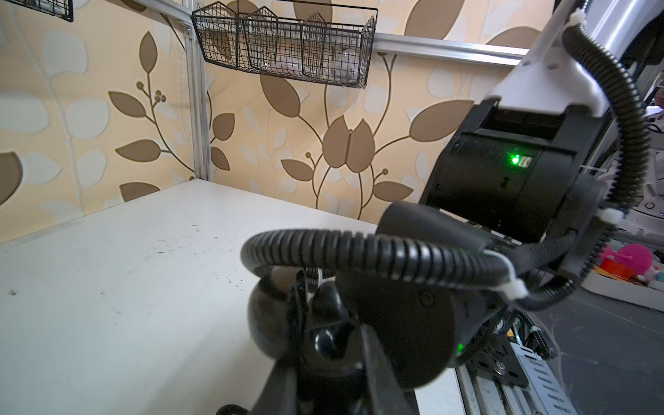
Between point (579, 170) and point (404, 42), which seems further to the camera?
point (404, 42)

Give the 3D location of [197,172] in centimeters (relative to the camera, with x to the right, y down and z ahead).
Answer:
(-44.5, -10.7, 76.7)

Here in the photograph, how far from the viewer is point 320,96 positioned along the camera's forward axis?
0.633m

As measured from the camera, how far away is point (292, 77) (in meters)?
0.560

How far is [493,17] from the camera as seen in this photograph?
1.617 ft

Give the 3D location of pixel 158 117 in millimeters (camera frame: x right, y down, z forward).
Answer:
(-457, -221, 611)

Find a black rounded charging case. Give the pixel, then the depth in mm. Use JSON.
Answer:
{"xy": [327, 341], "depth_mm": 80}

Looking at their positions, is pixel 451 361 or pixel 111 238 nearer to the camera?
pixel 451 361

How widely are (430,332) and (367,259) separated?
0.046 meters

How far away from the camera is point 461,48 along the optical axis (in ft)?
1.640

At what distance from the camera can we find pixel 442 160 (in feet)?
0.535

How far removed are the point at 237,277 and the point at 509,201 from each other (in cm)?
37.3

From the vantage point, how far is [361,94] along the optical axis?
606mm

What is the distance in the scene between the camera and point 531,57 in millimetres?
167

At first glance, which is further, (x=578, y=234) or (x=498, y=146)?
(x=498, y=146)

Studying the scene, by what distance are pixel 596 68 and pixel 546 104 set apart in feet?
0.093

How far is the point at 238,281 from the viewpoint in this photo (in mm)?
374
